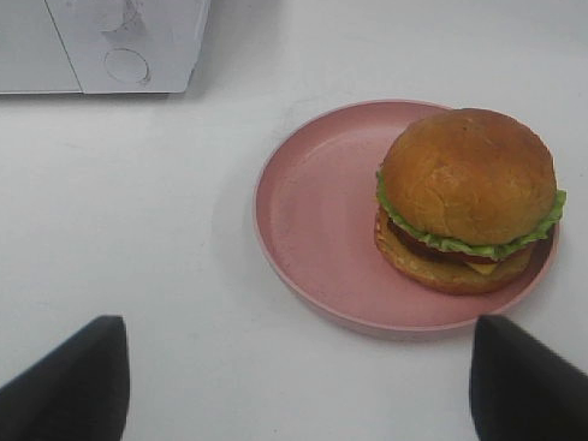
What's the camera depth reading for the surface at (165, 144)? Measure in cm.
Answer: approximately 51 cm
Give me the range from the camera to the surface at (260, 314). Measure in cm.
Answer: approximately 40 cm
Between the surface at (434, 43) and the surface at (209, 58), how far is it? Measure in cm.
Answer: approximately 22 cm
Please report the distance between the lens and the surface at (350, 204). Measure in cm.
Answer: approximately 45 cm
